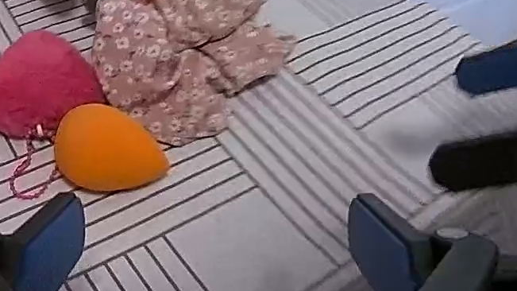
A grasp on the orange egg-shaped sponge seen at <104, 150> requires a jaw opening of about forty-nine millimetres.
The orange egg-shaped sponge seen at <104, 150> is at a depth of two hundred sixty-two millimetres.
